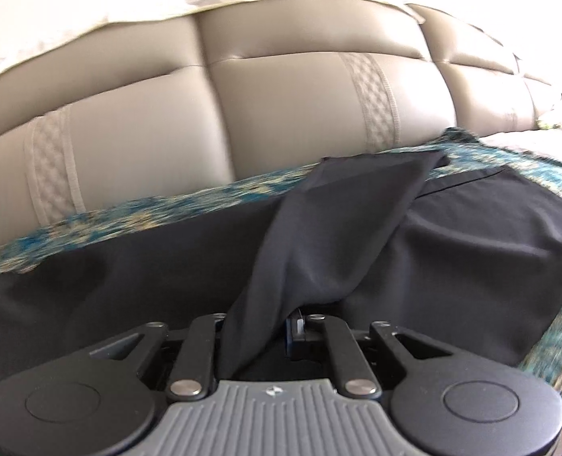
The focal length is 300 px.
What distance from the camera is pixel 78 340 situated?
137mm

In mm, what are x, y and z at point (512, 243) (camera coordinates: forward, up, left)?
(194, -13, -192)

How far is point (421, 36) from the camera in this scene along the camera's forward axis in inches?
27.42

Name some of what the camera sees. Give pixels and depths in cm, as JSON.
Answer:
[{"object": "sofa", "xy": [286, 93], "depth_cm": 54.3}]

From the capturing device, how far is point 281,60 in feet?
1.808

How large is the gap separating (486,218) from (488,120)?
0.778m

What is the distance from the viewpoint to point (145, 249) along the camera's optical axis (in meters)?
0.186

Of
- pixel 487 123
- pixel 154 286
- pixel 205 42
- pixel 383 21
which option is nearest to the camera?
pixel 154 286

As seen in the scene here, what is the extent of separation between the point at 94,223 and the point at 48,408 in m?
0.428

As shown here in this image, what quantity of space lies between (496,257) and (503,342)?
7.2 cm

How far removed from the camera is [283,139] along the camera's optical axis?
54.9cm

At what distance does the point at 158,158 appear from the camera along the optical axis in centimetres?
47.7

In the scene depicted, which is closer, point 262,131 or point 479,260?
point 479,260

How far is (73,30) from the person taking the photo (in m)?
0.400

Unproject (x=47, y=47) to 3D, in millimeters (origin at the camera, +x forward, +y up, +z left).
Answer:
(383, 370, 472)

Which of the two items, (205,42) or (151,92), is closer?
(151,92)

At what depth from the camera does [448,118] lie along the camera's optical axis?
2.253 feet

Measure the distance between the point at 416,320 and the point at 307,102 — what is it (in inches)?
19.75
